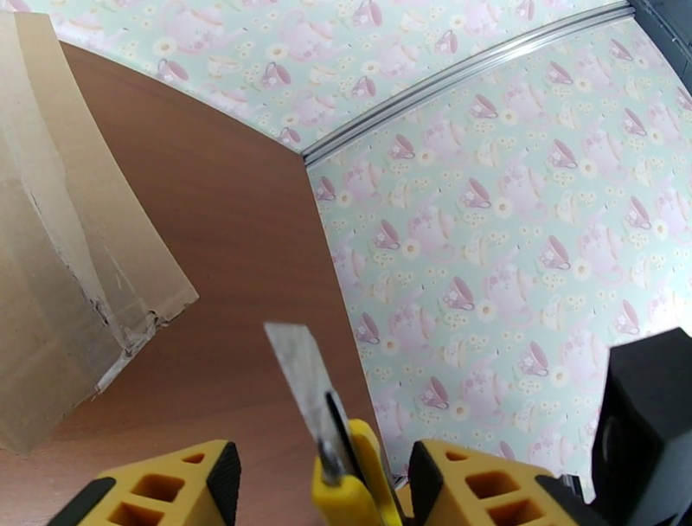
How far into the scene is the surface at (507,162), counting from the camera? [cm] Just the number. 61.2
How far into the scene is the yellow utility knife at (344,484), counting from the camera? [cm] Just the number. 7.3
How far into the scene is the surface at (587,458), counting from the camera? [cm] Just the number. 45.7
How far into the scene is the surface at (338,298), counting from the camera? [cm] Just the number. 66.3
